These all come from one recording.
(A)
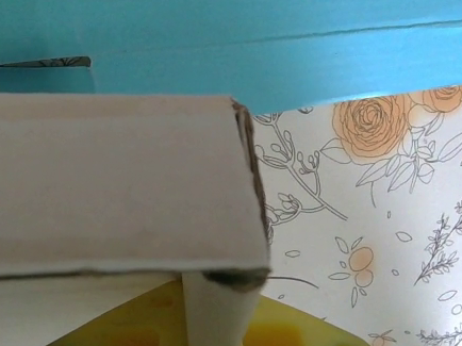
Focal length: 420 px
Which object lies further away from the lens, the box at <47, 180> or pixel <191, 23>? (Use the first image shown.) pixel <191, 23>
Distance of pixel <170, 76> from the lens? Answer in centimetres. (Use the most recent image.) 13.1
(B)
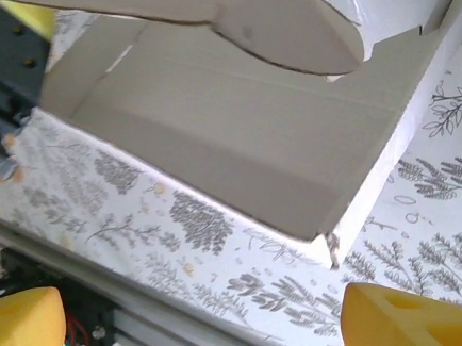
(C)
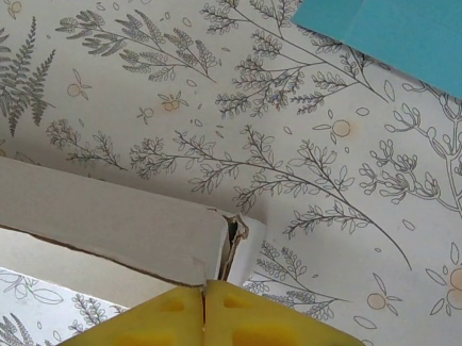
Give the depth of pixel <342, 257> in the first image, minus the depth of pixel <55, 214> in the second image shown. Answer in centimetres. -25.2
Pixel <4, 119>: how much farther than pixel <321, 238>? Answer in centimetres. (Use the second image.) 8.6
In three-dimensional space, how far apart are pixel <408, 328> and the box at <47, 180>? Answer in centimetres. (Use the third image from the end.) 21.4
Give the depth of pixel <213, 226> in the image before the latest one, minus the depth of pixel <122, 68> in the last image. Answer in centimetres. 8.7
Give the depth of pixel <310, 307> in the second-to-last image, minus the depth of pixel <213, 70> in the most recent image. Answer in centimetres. 6.9
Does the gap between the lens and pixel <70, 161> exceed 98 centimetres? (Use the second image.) No
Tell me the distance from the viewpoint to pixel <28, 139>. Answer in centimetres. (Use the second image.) 43.8
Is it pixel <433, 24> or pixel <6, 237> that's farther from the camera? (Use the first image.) pixel <433, 24>
